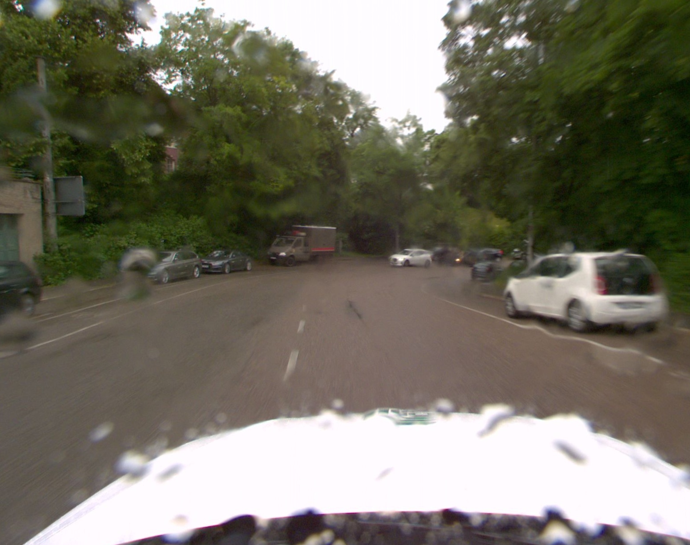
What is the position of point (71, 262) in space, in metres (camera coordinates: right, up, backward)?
(-11.60, 0.50, -20.15)

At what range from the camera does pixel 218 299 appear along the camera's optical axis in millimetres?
14584

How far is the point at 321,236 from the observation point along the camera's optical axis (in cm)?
3515

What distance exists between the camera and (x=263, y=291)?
16.6 m

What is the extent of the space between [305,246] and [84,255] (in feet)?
50.7

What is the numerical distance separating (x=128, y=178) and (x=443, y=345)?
23050 mm

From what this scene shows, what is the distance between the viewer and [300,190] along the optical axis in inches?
1295

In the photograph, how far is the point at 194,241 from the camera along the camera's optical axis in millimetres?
29137

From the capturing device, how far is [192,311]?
11.9 metres

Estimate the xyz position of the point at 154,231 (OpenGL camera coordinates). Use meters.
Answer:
(-10.29, 2.32, -25.15)

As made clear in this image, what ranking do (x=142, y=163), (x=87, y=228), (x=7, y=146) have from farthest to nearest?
(x=142, y=163) > (x=87, y=228) > (x=7, y=146)

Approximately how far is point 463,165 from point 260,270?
14.2m

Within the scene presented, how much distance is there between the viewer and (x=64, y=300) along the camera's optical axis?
1543cm

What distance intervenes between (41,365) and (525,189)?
14558 mm

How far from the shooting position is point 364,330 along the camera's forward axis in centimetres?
833

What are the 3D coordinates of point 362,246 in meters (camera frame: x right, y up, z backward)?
(2.36, 3.08, -51.72)

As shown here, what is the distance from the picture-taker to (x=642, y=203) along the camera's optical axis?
10.8m

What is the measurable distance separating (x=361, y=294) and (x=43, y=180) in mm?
14654

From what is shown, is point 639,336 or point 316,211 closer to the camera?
point 639,336

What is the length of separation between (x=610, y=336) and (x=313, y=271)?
22.1 metres

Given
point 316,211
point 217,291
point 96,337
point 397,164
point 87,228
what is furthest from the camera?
point 316,211

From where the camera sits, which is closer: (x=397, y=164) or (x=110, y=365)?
(x=110, y=365)
